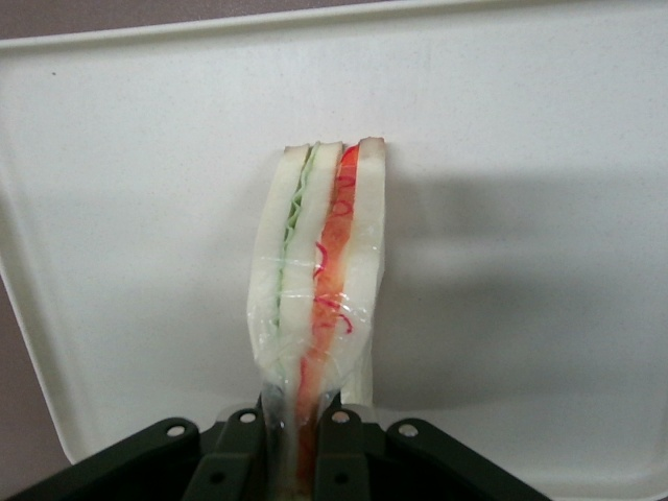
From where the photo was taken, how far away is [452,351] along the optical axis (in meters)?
0.222

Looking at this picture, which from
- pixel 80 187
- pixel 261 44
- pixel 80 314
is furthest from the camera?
pixel 80 314

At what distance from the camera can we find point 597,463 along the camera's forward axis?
0.778 ft

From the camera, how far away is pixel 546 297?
0.679 ft

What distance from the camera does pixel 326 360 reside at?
0.424 ft

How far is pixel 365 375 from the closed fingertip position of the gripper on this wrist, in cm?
2.8

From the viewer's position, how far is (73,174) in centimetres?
21.0

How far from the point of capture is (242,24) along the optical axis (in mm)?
179

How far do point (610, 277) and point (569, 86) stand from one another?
0.095 metres

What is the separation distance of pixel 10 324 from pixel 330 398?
0.231 meters

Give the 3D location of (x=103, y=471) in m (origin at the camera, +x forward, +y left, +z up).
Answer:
(0.094, 0.054, -0.050)

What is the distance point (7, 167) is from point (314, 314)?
0.637ft

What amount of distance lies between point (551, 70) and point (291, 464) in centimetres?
18.5

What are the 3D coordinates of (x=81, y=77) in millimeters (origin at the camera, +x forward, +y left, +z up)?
(194, 123, 86)

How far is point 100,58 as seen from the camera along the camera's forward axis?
0.190 m

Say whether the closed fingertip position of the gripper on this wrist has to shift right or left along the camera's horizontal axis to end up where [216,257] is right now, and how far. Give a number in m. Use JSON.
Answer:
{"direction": "left", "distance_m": 0.053}

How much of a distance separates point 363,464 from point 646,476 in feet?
0.793

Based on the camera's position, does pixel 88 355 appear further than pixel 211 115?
Yes

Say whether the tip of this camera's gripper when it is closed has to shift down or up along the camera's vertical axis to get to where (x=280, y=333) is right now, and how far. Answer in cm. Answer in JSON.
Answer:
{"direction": "up", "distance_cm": 2.7}

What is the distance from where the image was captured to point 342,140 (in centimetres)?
19.2

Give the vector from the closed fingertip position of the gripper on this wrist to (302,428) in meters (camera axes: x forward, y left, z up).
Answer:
(-0.043, -0.002, 0.001)

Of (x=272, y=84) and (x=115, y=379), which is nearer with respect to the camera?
(x=272, y=84)

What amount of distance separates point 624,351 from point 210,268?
22.5cm

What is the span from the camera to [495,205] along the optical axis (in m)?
0.195

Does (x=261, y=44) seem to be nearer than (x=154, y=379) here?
Yes

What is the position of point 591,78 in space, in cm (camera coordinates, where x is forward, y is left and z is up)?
(17.3, -11.0, 7.6)

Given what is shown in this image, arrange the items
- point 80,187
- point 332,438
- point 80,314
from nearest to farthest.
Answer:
point 332,438 → point 80,187 → point 80,314
